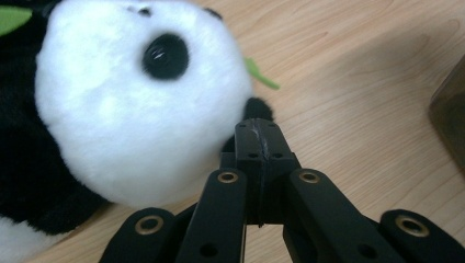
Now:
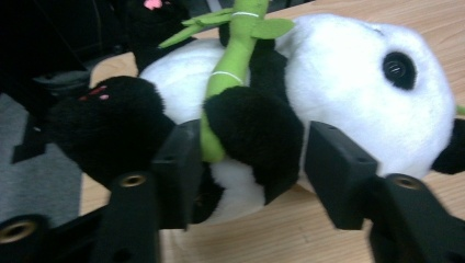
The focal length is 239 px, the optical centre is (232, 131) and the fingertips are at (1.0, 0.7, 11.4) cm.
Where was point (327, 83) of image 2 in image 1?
[61, 88]
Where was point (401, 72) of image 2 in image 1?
[167, 58]
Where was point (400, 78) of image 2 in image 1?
[166, 65]
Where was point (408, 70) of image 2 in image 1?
[177, 54]
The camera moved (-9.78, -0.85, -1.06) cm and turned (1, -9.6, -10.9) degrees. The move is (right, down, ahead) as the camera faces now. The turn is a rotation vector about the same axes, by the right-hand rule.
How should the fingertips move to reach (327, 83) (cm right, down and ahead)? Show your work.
In image 1: (61, 88)
Lens distortion: small
Corrected for the turn = (61, 88) rotated by (-1, 9.6, 10.9) degrees = (125, 71)
Shift in x = 125 − 327 = -202 px
Pixels from centre = 125 − 232 = -107 px
Depth = (focal length × move right − pixels from centre × move ahead) / shift = (239 × (-9.78) − (-107) × (-1.06)) / (-202) = (-2337.42 − 113.42) / (-202) = -2450.84 / (-202) = 12.1 cm
Right of the camera = (x − centre x) × depth / focal length = (327 − 232) × 12.1 / 239 = 4.8 cm
Down from the camera = (y − centre y) × depth / focal length = (83 − 131) × 12.1 / 239 = -2.4 cm
From the fingertips = (right, down, depth) − fingertips = (4.8, -2.4, 12.1) − (1.0, 0.7, 11.4) = (3.8, -3.1, 0.7) cm
Between the fingers? no
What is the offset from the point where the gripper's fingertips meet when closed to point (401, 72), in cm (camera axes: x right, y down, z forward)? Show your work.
In image 1: (167, 58)
Lens distortion: small
Corrected for the turn = (167, 58) rotated by (-1, 9.6, 10.9) degrees = (222, 57)
Shift in x = 222 − 401 = -179 px
Pixels from centre = 222 − 232 = -10 px
Depth = (focal length × move right − pixels from centre × move ahead) / shift = (239 × (-9.78) − (-10) × (-1.06)) / (-179) = (-2337.42 − 10.6) / (-179) = -2348.02 / (-179) = 13.1 cm
Right of the camera ≈ 9.4 cm
Down from the camera ≈ -3.3 cm
From the fingertips = (right, down, depth) − fingertips = (9.4, -3.3, 13.1) − (1.0, 0.7, 11.4) = (8.4, -4.0, 1.7) cm
Between the fingers? no
